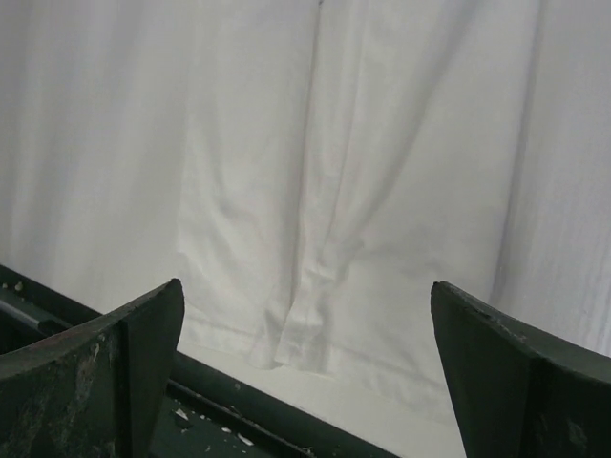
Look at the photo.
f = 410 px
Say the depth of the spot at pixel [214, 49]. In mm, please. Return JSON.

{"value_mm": 312}

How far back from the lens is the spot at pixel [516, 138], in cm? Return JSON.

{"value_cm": 21.3}

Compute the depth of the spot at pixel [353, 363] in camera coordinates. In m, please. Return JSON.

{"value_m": 0.259}

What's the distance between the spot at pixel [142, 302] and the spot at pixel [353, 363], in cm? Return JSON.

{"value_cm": 17.3}

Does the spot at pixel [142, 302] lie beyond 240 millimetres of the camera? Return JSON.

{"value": false}

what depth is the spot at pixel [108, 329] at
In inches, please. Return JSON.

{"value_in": 3.8}

